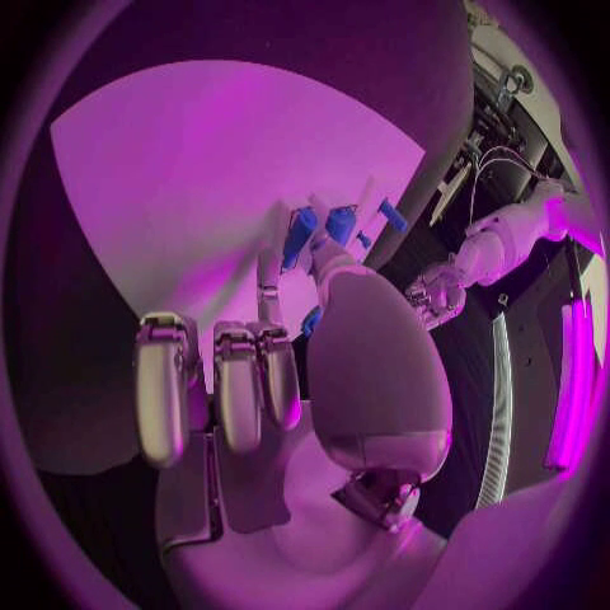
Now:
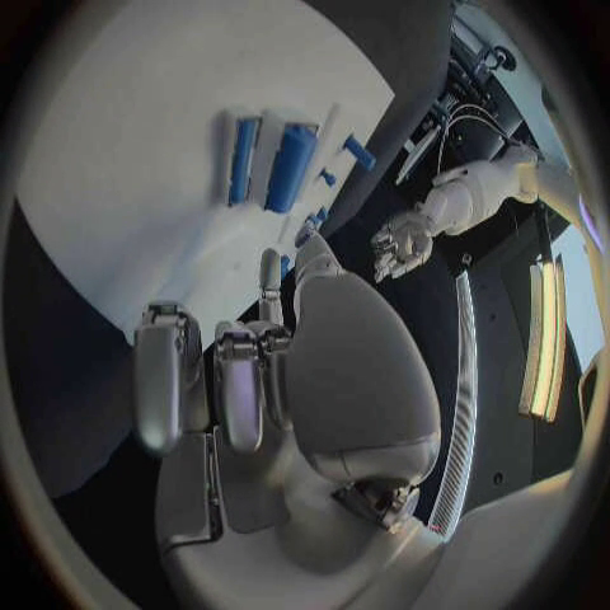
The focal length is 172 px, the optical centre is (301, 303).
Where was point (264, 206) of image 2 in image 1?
[308, 272]
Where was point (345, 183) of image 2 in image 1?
[378, 238]
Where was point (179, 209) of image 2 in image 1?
[239, 274]
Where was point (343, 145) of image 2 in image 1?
[377, 210]
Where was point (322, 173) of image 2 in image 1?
[358, 236]
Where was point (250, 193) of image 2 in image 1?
[298, 262]
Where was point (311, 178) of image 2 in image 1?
[349, 243]
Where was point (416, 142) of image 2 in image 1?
[448, 182]
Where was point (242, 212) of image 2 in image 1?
[289, 275]
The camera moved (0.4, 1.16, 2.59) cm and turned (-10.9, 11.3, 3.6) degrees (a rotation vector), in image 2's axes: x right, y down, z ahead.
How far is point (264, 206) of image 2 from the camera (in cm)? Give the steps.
Same point in image 1: (308, 272)
Lens distortion: too large to triangulate
Depth by eye ≈ 14.3 cm
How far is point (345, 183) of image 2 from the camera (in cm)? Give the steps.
Same point in image 1: (378, 238)
Lens distortion: too large to triangulate
Depth by eye ≈ 33.3 cm
